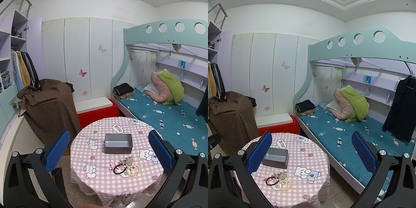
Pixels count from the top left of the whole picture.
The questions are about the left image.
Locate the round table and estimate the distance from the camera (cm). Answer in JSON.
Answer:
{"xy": [93, 179], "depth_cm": 35.8}

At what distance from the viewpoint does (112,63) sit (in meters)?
1.632

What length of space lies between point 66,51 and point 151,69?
5.933 ft

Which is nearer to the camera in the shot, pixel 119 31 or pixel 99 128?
pixel 99 128

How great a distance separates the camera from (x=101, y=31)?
4.253ft

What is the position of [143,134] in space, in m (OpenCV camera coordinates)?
(0.258, 0.202, 0.596)

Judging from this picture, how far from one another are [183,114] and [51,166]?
1665mm

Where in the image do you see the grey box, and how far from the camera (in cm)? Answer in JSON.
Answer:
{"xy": [118, 148], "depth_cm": 46.4}

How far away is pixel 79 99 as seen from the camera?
67.55 inches

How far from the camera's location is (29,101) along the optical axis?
75.5 centimetres

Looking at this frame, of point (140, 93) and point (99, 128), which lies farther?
point (140, 93)

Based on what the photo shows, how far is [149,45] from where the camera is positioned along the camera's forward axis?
163.3cm

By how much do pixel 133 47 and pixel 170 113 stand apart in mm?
1347

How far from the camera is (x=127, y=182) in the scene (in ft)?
1.087

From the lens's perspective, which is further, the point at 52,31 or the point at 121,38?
the point at 121,38

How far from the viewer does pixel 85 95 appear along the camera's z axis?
173.0 centimetres

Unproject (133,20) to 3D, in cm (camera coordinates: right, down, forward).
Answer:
(54.0, -161.8, 132.9)

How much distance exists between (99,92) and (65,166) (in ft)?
4.448

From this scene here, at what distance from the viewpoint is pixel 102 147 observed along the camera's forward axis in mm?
536
